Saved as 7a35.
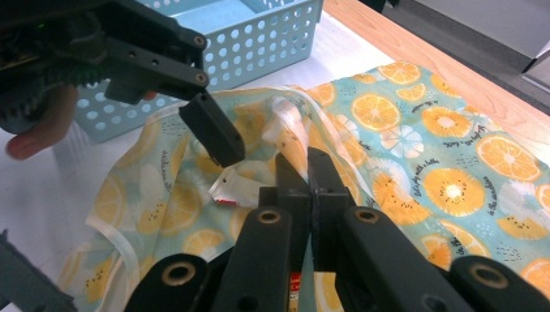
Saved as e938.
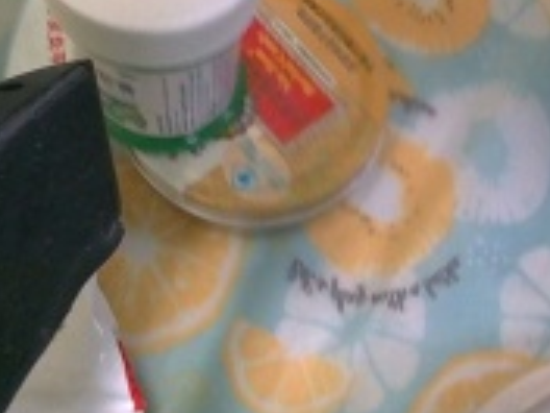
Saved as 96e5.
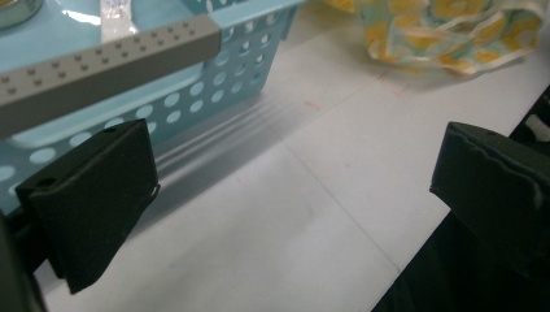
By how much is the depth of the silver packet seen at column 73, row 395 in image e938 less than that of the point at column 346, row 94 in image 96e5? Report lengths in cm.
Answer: 6.6
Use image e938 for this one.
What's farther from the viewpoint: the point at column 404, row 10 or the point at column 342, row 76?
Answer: point at column 404, row 10
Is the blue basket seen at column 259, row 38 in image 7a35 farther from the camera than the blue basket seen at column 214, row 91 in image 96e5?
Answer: Yep
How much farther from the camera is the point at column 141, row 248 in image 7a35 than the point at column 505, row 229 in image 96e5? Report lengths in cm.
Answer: 13.1
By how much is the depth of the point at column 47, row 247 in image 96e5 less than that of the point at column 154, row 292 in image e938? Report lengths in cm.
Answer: 12.6
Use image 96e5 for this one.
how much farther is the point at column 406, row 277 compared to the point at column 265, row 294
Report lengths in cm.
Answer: 2.2
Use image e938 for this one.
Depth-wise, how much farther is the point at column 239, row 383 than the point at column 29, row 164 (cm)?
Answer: 9.8
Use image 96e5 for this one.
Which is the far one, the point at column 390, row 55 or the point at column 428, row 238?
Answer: point at column 390, row 55
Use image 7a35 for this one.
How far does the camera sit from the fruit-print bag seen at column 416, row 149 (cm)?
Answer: 27.0
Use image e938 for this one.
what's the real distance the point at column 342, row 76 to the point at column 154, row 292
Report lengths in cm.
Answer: 7.3
